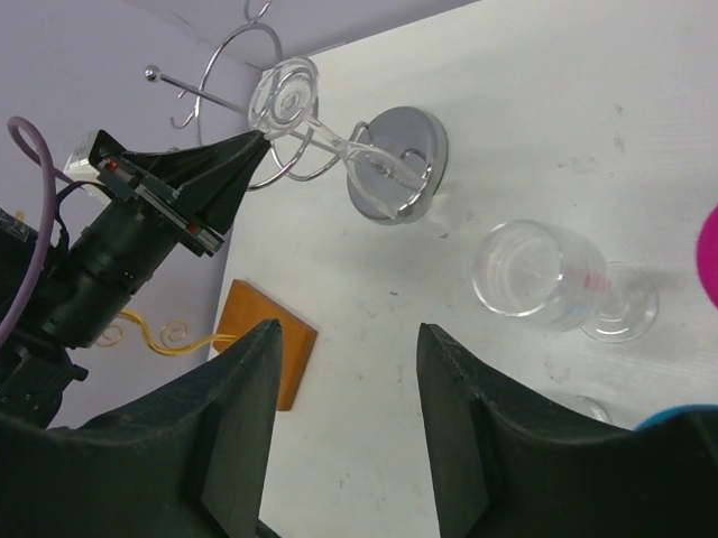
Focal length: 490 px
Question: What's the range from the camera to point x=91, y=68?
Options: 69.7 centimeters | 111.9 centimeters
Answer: 69.7 centimeters

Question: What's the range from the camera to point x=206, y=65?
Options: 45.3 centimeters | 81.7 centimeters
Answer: 81.7 centimeters

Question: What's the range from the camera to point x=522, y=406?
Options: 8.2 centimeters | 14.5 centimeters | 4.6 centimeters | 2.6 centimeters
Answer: 8.2 centimeters

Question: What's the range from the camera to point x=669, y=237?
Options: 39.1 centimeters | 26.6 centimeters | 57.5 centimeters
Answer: 39.1 centimeters

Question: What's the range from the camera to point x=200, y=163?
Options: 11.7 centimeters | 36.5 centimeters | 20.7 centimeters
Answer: 36.5 centimeters

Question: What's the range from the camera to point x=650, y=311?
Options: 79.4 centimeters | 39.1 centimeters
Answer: 39.1 centimeters

